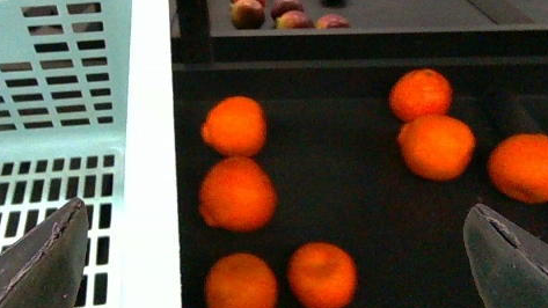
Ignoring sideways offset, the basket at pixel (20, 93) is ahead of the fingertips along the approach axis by 24.1 cm.
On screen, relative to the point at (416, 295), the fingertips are higher.
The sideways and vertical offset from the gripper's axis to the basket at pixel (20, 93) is 17.8 cm left and 9.4 cm down.
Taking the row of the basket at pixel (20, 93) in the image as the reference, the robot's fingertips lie below it.
